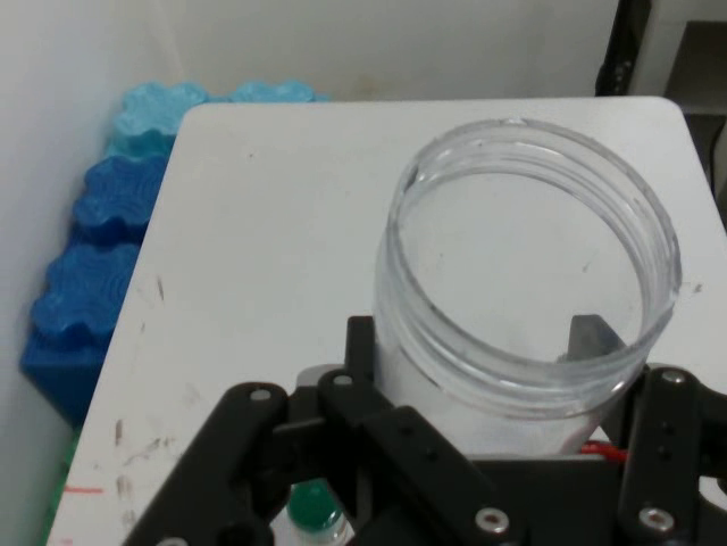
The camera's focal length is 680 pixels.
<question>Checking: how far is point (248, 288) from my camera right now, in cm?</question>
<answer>That's 68.0 cm.</answer>
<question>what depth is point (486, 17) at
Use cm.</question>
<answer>It's 114.4 cm away.</answer>
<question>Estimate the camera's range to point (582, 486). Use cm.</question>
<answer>About 11.4 cm from the camera.</answer>
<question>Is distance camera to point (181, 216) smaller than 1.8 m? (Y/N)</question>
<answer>Y.</answer>
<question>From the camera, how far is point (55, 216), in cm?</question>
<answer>81.1 cm, roughly.</answer>
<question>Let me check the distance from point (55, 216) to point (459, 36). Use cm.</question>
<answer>Estimated: 71.8 cm.</answer>
